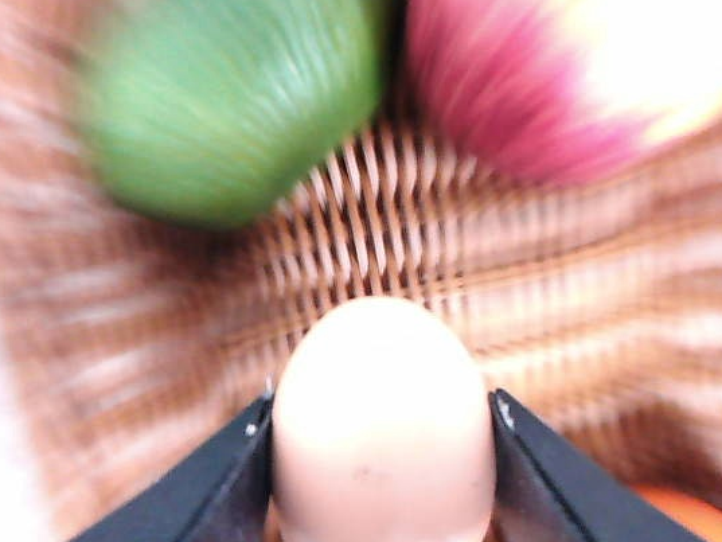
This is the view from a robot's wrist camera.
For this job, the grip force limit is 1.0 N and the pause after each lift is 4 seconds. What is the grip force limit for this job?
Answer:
The grip force limit is 1.0 N.
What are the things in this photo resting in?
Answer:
A brown woven wicker basket.
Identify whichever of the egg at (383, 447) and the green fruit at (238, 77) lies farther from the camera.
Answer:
the green fruit
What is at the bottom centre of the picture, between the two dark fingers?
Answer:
It is a pale, smooth, egg-shaped object that looks like an egg.
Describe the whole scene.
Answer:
A gripper's two dark fingers are on either side of a pale egg-shaped object above a brown woven basket. A blurry green object is at the top left and a red and yellow one is at the top right. A bit of something orange shows at the bottom right corner.
